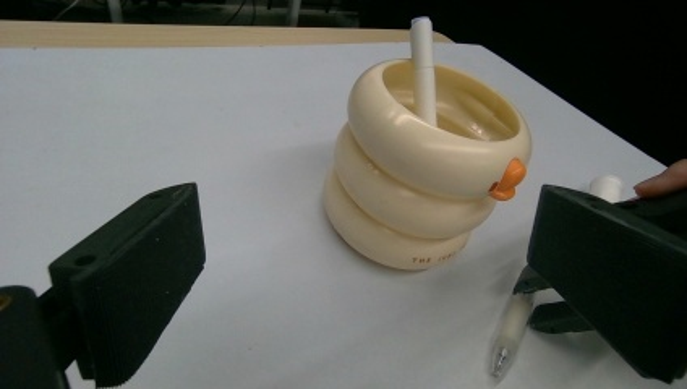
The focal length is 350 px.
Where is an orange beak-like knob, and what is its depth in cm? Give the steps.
Pixel: (501, 190)
Endpoints: (496, 198), (523, 164)
Size in pixels = sqrt((523 - 496)^2 + (198 - 164)^2) = 43 px
Real size: about 2.0 cm
Depth = focal length * real size / size in pixels = 350 * 2.0 / 43 = 16.3 cm
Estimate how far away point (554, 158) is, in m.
0.38
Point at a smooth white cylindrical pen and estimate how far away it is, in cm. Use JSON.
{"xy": [420, 23], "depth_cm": 19.4}
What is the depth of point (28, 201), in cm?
19.2
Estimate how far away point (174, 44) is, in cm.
38.5
